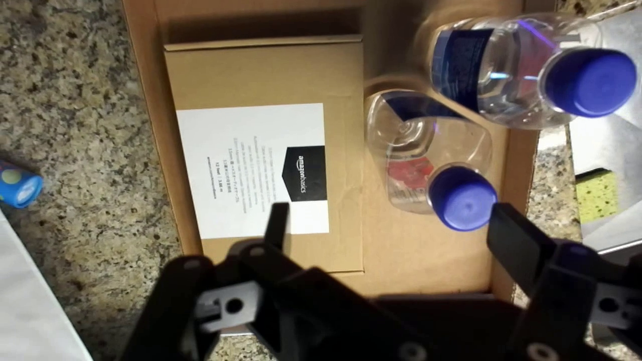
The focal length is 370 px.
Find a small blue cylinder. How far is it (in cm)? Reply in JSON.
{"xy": [20, 185], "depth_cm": 34.4}
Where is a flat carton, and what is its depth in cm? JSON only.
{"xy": [269, 155], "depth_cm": 33.3}
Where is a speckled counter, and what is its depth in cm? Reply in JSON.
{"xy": [90, 126], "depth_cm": 35.2}
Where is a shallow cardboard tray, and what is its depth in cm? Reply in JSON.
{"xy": [436, 251], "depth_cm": 40.3}
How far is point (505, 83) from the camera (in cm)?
20.2
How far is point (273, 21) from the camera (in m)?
0.316
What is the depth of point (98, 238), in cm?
39.7
